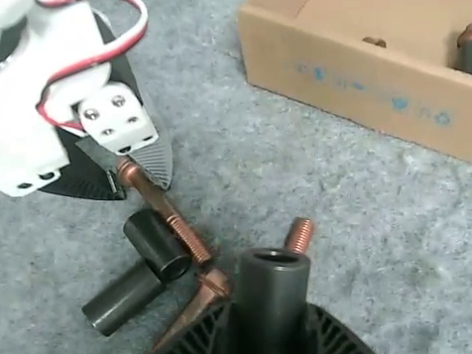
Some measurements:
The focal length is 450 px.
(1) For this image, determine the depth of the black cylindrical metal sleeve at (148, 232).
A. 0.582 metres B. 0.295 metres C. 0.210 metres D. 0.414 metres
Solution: C
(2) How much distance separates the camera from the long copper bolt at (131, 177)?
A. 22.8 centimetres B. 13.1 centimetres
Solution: A
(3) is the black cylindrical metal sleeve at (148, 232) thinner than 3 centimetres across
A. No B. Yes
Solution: B
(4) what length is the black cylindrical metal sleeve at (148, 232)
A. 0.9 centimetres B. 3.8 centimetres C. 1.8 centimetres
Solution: B
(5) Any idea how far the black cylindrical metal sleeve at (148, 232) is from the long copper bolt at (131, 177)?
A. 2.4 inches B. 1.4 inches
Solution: B
